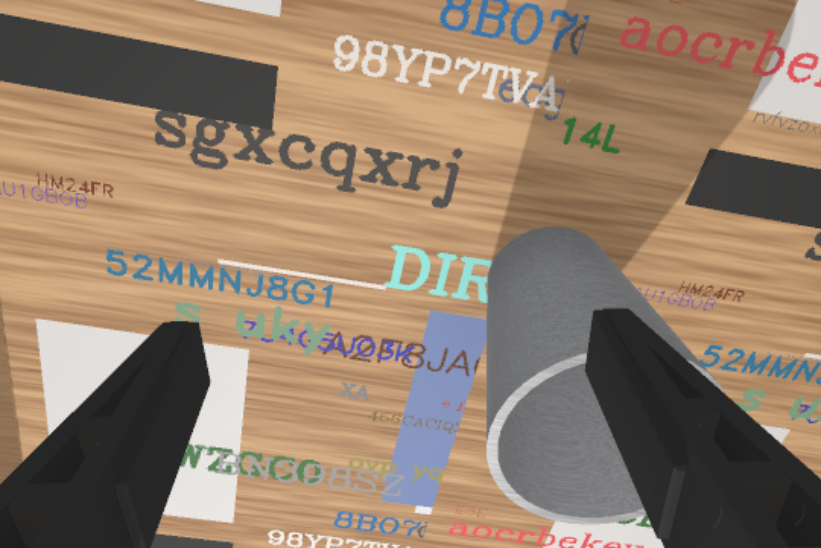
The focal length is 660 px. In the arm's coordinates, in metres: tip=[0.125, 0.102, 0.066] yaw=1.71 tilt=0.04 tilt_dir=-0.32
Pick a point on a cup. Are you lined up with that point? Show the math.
Cup: pixel (563, 414)
Where the gripper would land: (397, 108)
Offset right in the image ≈ 0.055 m
Offset up in the image ≈ -0.092 m
Image right, in the arm's axes = (cos(yaw), sin(yaw)) = (cos(1.71), sin(1.71)) = (-0.139, 0.990)
Image up, in the arm's axes = (-sin(yaw), cos(yaw)) = (-0.990, -0.139)
Move = offset right × image right + offset up × image up = 0.055 × (-0.139, 0.990) + (-0.092) × (-0.990, -0.139) = (0.083, 0.067) m
Goal = tip + move = (0.125, 0.102) + (0.083, 0.067) = (0.208, 0.169) m
Length of the move = √(0.083² + 0.067²) = 0.107 m
Lined up (within 0.02 m)? 0.107 ≥ 0.02, so no
